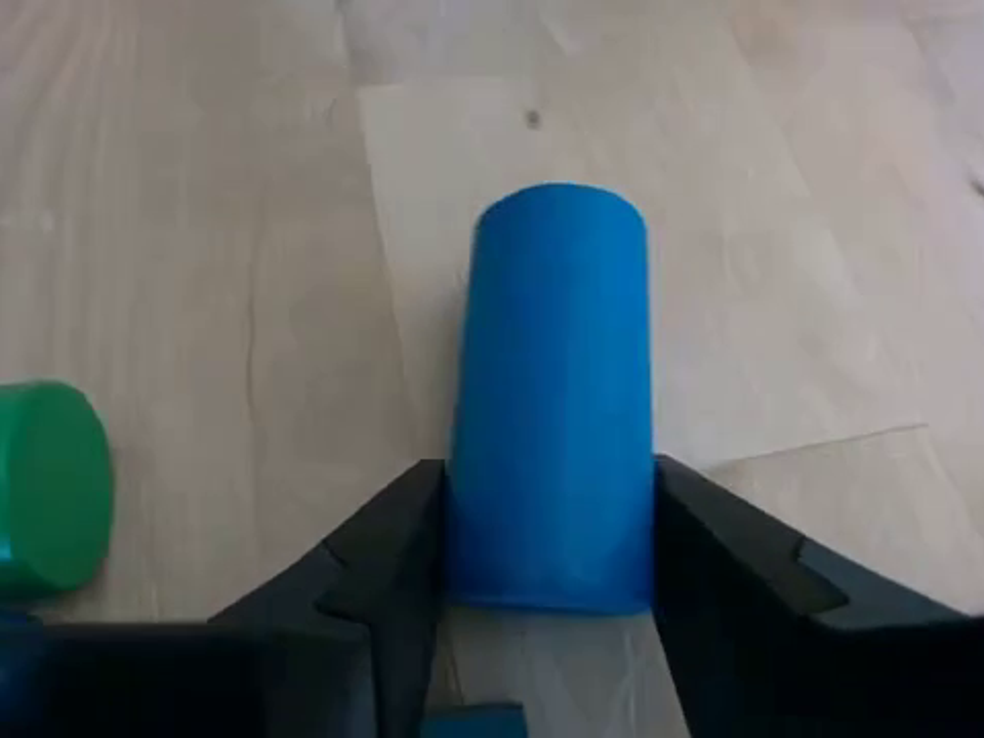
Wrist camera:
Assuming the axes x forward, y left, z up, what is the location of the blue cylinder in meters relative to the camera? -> 0.085, -0.009, -0.019
